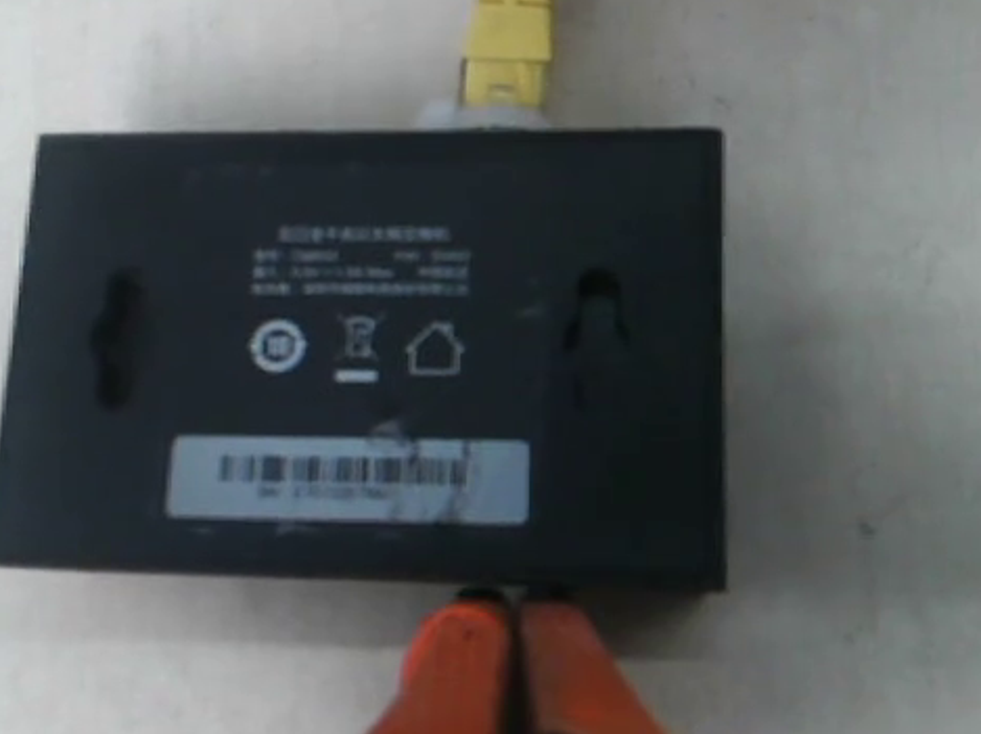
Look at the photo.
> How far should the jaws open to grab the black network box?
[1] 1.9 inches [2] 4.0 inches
1
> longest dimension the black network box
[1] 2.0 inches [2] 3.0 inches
2
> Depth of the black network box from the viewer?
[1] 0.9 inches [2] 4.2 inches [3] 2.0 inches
2
